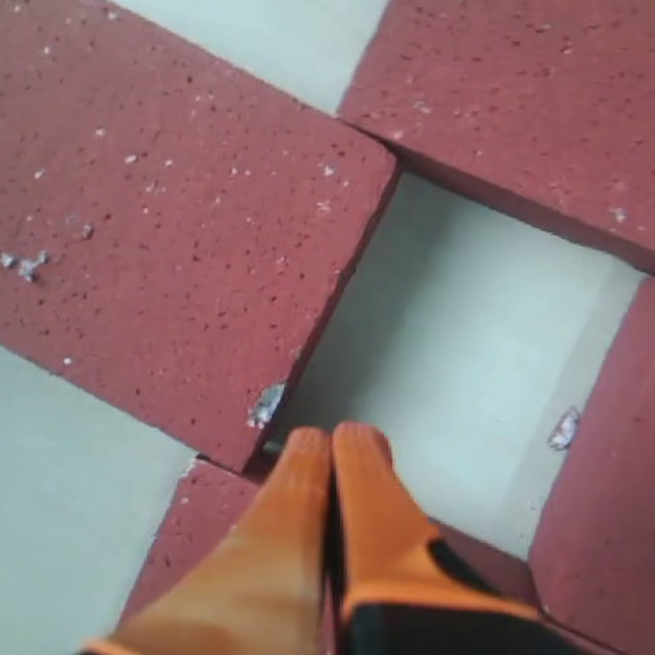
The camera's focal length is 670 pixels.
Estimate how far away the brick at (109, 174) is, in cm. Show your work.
True size: about 12.0 cm
Edge pixels: (17, 351), (180, 40)
Size in the image = sqrt((180 - 17)^2 + (351 - 40)^2) = 351 px
Distance from the camera = focal length * true size / size in the image = 670 * 12.0 / 351 = 22.9 cm
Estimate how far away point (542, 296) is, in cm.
26.4
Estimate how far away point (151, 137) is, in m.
0.229
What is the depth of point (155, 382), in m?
0.231
